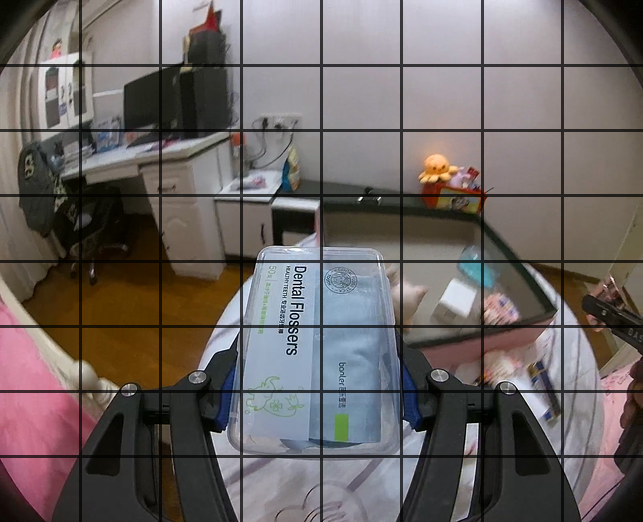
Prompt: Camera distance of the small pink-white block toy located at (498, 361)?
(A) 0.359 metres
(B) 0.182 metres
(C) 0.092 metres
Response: B

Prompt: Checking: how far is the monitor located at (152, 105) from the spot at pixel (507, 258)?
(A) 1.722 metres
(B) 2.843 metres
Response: A

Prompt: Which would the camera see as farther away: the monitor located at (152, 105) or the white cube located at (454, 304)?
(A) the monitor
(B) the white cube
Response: A

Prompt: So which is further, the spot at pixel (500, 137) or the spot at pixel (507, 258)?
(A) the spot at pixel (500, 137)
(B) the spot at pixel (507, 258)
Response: A

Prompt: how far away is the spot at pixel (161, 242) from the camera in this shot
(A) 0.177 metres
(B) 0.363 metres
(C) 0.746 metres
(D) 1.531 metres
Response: D

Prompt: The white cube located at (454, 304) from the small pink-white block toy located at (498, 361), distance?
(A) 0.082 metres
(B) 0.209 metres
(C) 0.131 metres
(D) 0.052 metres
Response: A

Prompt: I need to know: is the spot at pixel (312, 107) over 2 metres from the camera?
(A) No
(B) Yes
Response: A

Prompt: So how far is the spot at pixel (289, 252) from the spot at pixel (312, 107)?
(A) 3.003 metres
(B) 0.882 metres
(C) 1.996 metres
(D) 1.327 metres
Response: D

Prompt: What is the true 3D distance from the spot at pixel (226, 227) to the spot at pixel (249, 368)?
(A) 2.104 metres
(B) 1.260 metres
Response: B

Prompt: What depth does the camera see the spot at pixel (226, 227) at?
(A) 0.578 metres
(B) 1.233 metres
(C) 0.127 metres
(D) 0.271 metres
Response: B

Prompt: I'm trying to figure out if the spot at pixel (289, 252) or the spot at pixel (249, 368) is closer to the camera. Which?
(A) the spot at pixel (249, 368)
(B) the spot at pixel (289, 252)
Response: A

